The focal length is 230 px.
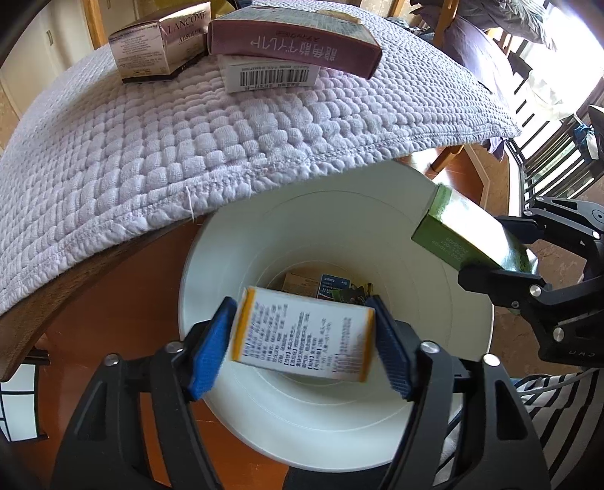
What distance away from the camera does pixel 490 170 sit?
4.223 feet

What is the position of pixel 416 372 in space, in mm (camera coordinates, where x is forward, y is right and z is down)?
(64, 40, 43)

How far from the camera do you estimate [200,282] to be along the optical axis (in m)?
0.151

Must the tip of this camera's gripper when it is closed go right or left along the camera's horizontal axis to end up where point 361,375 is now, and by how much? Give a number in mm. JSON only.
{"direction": "right", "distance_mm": 25}

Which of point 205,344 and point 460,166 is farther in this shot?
point 460,166

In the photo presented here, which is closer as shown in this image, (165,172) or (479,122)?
(165,172)

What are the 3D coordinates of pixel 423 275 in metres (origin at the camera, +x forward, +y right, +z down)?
(0.267, 0.159, 0.037)

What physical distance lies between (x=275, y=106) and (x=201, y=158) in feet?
0.151

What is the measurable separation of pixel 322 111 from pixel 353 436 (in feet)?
0.821

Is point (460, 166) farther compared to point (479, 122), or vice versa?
point (460, 166)

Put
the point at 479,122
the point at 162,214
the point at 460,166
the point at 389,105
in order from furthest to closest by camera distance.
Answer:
the point at 460,166, the point at 479,122, the point at 389,105, the point at 162,214

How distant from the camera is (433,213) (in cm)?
10.7

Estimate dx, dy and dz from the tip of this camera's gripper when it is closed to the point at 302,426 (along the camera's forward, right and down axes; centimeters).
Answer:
(3.4, 0.3, 12.8)

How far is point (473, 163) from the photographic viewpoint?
1.467 meters

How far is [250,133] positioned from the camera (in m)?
0.089

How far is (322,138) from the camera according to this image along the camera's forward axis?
9.6cm

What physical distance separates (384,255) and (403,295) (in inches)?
2.59

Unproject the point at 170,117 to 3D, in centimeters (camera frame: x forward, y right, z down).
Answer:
(9.0, -6.5, -6.5)

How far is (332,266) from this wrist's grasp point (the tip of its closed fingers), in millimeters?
221

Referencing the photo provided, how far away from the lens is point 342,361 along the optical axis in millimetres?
84

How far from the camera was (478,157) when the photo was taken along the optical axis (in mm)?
1407

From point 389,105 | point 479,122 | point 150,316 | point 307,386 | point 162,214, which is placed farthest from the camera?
point 150,316

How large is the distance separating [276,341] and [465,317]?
8.80 inches

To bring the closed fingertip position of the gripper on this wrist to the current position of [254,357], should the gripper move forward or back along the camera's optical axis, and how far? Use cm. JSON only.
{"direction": "back", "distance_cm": 4.9}

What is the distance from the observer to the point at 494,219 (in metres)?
0.110

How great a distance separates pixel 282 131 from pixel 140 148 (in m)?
0.067

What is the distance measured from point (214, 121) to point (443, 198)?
128mm
